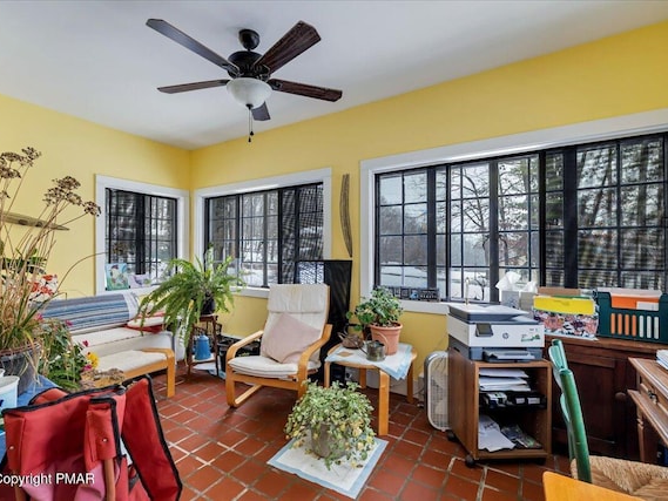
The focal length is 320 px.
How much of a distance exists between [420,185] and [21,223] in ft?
11.2

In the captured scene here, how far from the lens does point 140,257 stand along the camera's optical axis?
4048 millimetres

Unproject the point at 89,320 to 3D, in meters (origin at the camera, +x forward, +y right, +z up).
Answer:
(3.14, -2.47, -0.71)

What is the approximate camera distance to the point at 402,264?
3.18m

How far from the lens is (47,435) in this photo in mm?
722

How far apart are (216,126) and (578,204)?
3627mm

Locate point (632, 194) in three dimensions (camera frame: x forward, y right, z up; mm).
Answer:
(2348, 2077, 395)

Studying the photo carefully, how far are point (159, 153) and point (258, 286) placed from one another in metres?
2.22

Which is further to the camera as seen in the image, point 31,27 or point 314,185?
point 314,185

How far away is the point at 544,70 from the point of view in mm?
2491

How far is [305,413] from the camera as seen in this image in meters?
1.93

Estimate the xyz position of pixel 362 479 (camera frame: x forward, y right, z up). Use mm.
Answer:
(1847, 155, -1306)

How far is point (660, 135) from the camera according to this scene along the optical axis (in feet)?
7.42

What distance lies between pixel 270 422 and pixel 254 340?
2.86ft

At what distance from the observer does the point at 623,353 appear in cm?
194

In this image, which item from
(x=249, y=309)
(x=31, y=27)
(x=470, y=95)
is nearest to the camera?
(x=31, y=27)

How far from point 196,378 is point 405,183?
289 centimetres

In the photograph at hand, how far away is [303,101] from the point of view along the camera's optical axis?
313 cm

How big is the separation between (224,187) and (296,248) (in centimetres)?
135

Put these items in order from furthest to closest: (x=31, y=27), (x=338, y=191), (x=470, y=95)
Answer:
(x=338, y=191) → (x=470, y=95) → (x=31, y=27)

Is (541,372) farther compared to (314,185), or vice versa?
(314,185)

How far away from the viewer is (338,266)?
327 centimetres

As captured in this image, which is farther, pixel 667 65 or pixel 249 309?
pixel 249 309
